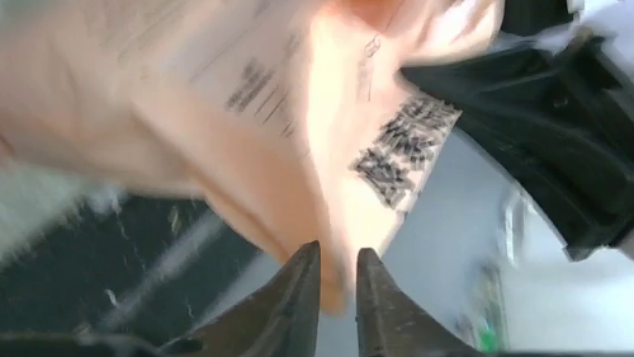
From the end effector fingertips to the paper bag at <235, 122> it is 6.0 cm.
